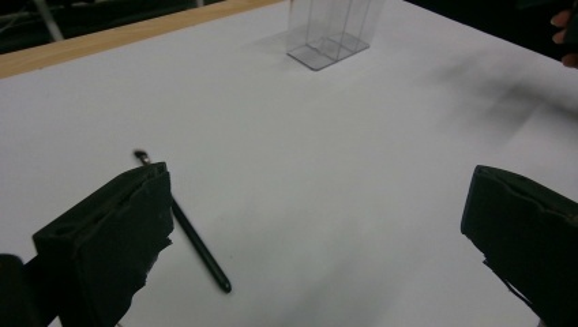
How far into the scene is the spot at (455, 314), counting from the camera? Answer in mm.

Depth: 201 mm.

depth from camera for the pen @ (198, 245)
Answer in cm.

Somewhere near 21.2 cm.

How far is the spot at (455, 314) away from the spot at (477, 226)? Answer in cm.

Roughly 16.0 cm in a straight line.

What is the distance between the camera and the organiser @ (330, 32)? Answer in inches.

It's about 14.2 in away.

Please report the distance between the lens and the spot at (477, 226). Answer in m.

The camera is 0.081 m from the spot at (477, 226).

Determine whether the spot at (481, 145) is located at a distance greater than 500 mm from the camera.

no

